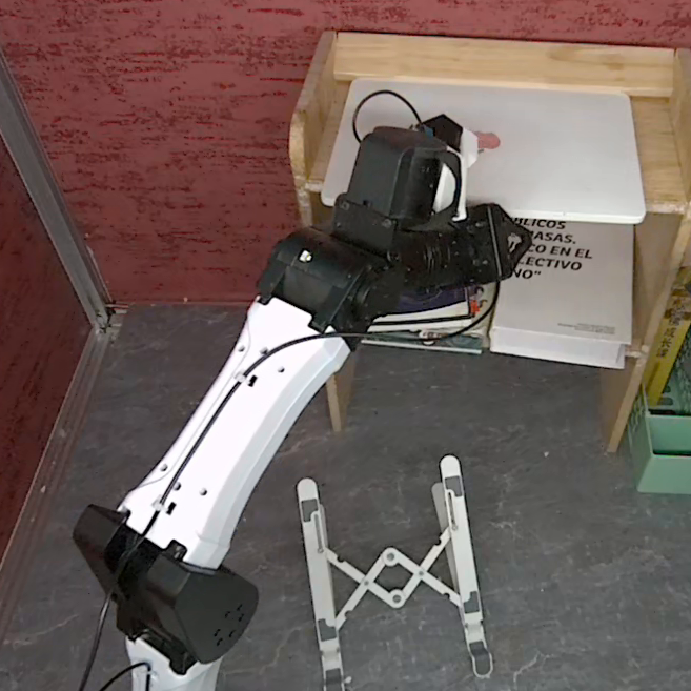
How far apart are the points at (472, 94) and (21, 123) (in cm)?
59.9
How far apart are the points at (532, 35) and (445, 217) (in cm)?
43.3
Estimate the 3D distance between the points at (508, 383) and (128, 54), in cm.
66.8
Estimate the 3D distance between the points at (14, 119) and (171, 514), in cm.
74.6
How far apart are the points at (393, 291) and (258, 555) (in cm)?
52.8
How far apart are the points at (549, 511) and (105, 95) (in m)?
0.793
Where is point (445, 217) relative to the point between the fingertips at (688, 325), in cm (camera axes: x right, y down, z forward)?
-19.7, -8.7, -0.4
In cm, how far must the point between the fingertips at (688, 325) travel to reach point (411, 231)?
23.5
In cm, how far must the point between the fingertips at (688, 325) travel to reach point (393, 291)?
24.3
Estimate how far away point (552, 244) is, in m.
0.950
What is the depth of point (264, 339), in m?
0.516
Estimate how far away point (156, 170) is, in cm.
107.2
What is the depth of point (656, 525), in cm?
99.6
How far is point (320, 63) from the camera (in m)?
0.795
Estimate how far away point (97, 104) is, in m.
0.991
